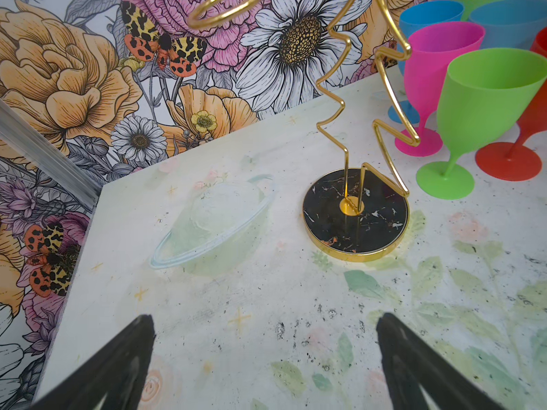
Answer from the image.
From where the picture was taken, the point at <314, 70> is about 56.9 centimeters away.
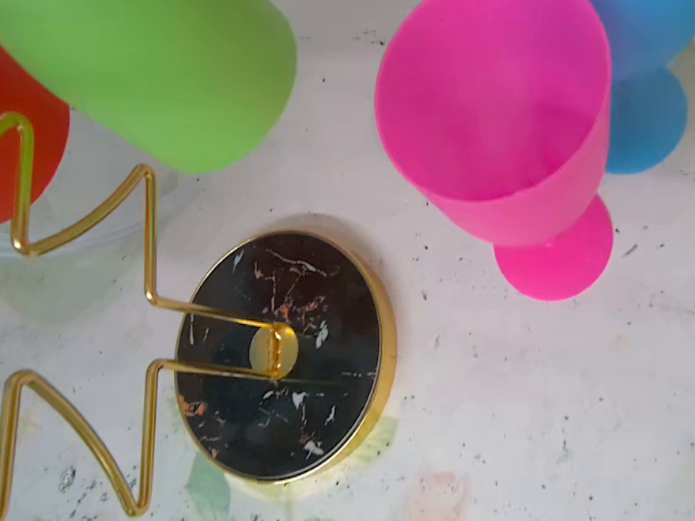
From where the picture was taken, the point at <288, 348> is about 36.4 centimeters away.
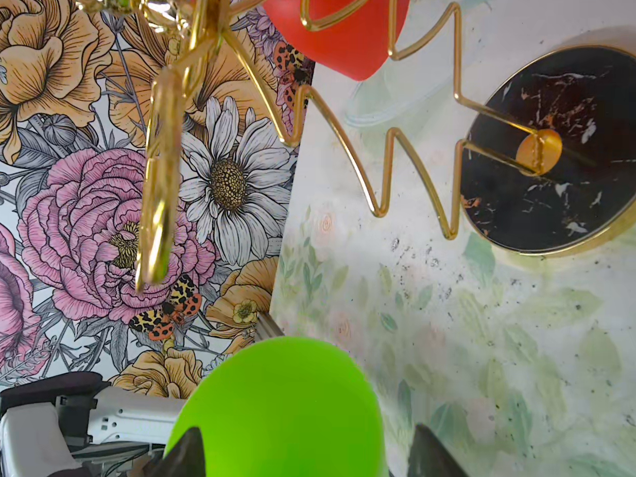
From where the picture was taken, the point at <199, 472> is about 8.3 centimeters away.
